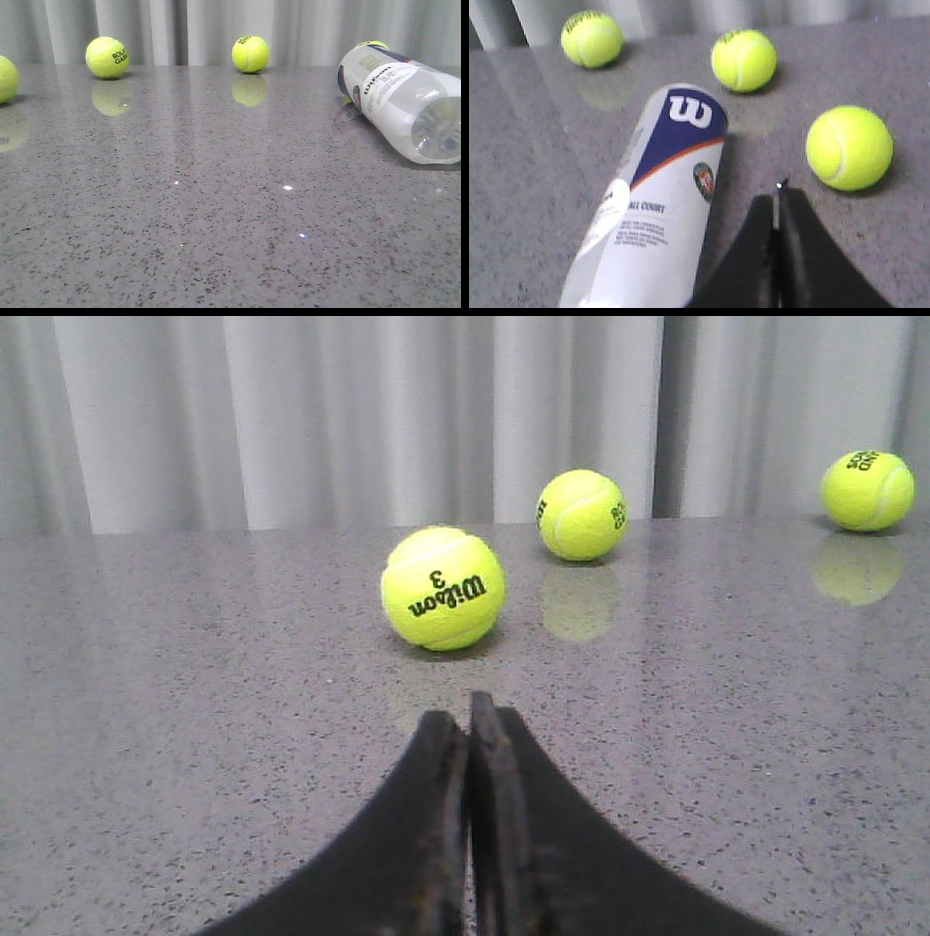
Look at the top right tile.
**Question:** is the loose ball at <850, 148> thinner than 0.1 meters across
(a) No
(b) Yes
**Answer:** (b) Yes

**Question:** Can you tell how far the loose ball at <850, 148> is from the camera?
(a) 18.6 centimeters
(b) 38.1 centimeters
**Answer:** (b) 38.1 centimeters

